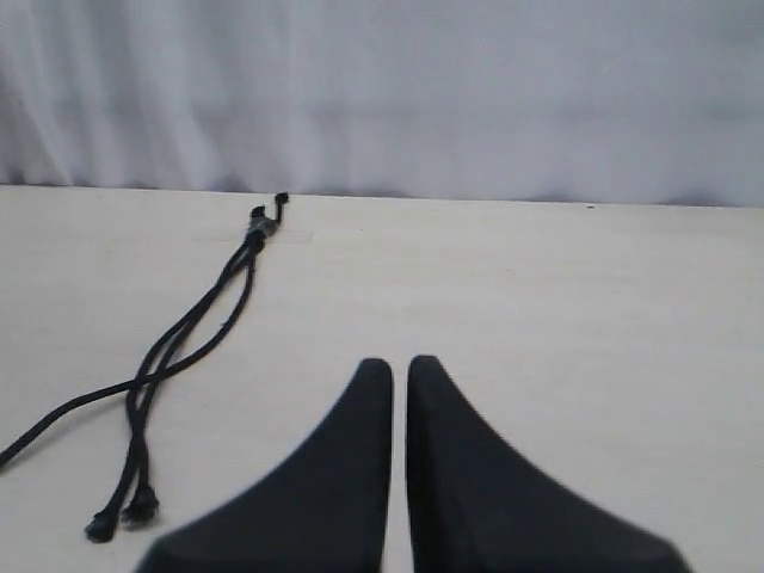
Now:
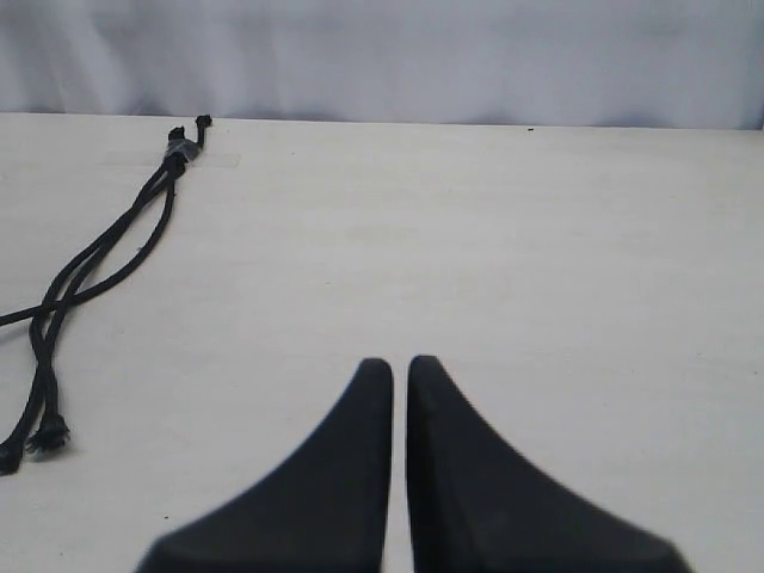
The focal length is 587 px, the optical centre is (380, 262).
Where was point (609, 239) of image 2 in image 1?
[671, 327]
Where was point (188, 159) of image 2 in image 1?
[266, 235]
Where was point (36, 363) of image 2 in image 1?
[131, 434]
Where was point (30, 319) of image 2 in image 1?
[126, 391]
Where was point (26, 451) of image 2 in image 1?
[121, 521]
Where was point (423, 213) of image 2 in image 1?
[483, 294]
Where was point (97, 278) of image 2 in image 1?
[184, 353]
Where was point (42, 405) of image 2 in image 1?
[135, 476]
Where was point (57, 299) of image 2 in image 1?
[150, 372]
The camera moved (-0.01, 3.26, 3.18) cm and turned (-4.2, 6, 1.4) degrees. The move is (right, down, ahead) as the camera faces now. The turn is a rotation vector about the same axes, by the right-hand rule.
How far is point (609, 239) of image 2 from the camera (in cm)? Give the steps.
In image 1: (671, 327)
Lens distortion: small
Without the rotation = (671, 327) rotated by (4.2, -6, -1.4) degrees = (598, 276)
Parallax in y = 276 - 239 = 37 px
Pixels from centre = 276 - 262 = 14 px
Depth = (focal length × move down - pixels from centre × move ahead) / parallax = (587 × 3.26 - 14 × 3.18) / 37 = (1913.62 - 44.52) / 37 = 1869.1 / 37 = 50.5 cm
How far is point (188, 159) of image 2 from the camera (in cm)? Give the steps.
In image 1: (266, 235)
Lens distortion: small
Without the rotation = (266, 235) rotated by (4.2, -6, -1.4) degrees = (199, 194)
Parallax in y = 194 - 159 = 35 px
Pixels from centre = 194 - 262 = -68 px
Depth = (focal length × move down - pixels from centre × move ahead) / parallax = (587 × 3.26 - (-68) × 3.18) / 35 = (1913.62 - (-216.24)) / 35 = 2129.86 / 35 = 60.9 cm
